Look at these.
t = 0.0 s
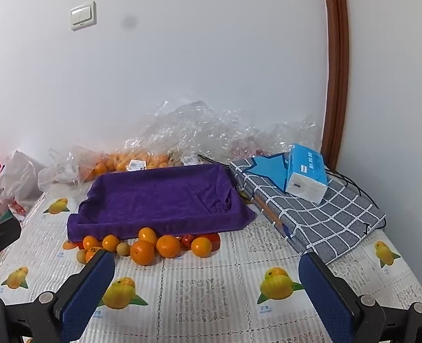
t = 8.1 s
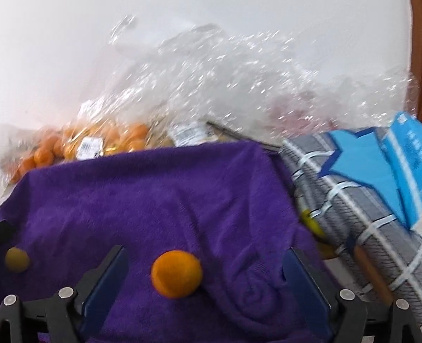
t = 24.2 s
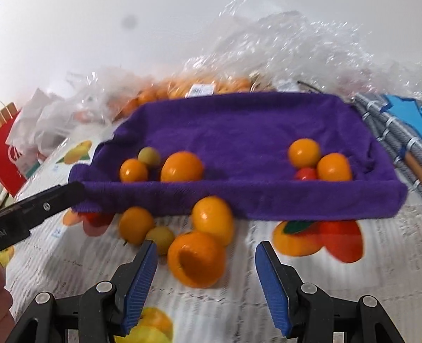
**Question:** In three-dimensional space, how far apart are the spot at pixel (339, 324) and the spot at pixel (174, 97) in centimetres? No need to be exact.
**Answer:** around 44 centimeters

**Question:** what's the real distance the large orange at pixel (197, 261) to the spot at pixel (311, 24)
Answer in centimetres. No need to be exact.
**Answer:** around 47 centimeters

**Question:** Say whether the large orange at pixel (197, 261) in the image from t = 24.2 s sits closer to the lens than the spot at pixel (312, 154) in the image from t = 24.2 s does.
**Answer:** yes

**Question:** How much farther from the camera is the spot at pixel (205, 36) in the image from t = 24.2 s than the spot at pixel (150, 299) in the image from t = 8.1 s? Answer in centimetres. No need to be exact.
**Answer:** 28 centimeters

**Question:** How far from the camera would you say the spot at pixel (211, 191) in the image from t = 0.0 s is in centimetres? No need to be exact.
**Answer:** around 51 centimeters

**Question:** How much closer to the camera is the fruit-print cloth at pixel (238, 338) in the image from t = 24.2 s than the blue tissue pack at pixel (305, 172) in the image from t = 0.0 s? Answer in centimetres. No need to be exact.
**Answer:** 32 centimeters

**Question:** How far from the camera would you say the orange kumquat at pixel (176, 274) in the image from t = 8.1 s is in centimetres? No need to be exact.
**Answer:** around 13 centimeters

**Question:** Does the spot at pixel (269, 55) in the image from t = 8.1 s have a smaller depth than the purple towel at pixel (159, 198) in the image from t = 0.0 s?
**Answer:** yes

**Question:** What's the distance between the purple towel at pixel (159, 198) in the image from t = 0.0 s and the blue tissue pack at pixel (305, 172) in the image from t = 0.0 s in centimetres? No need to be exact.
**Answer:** around 33 centimeters

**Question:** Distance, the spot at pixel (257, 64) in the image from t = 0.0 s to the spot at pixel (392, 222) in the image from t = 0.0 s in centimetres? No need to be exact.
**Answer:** around 62 centimeters

